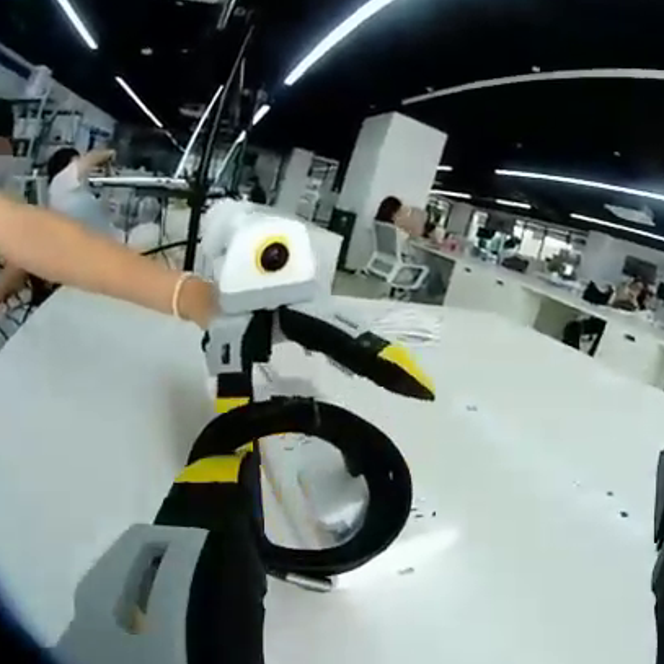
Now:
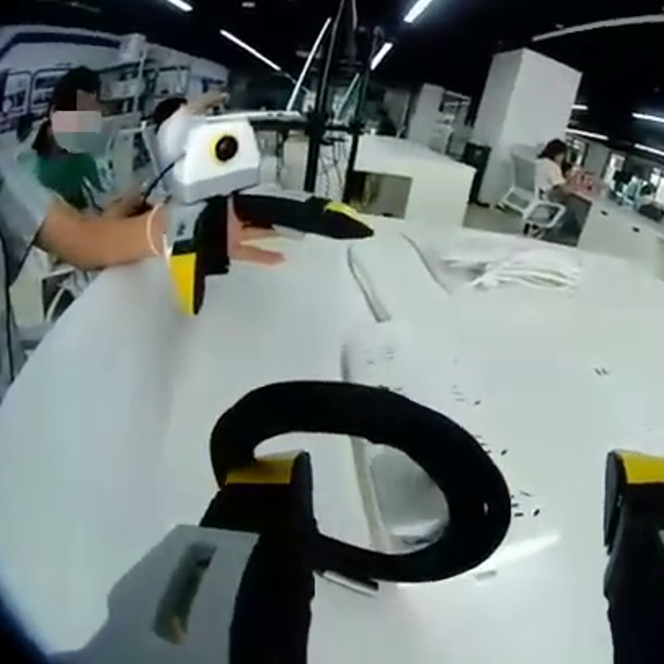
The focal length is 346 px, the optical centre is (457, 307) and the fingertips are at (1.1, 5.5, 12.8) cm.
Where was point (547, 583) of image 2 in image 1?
[461, 571]
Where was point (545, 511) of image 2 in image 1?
[440, 513]
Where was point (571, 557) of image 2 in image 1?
[478, 552]
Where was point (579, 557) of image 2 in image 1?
[486, 552]
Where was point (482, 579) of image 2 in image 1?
[403, 575]
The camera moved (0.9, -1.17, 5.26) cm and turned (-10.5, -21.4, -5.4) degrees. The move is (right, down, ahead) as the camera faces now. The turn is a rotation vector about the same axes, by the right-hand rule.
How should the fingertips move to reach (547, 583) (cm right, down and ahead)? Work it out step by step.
Match in image 1: (461, 571)
Lens distortion: too large to triangulate
Depth by eye ≈ 14.4 cm
Right of the camera ≈ 5.1 cm
Down from the camera ≈ 15.6 cm
From the fingertips = (right, down, depth) − fingertips = (5.1, 15.6, 14.4) − (1.1, 5.5, 12.8) = (4.0, 10.1, 1.6) cm
Would closing now pinch that exact spot? no
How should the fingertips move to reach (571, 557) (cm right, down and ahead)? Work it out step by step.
Match in image 1: (478, 552)
Lens distortion: too large to triangulate
Depth by eye ≈ 16.1 cm
Right of the camera ≈ 6.9 cm
Down from the camera ≈ 15.2 cm
From the fingertips = (right, down, depth) − fingertips = (6.9, 15.2, 16.1) − (1.1, 5.5, 12.8) = (5.8, 9.7, 3.3) cm
Would closing now pinch that exact spot? no
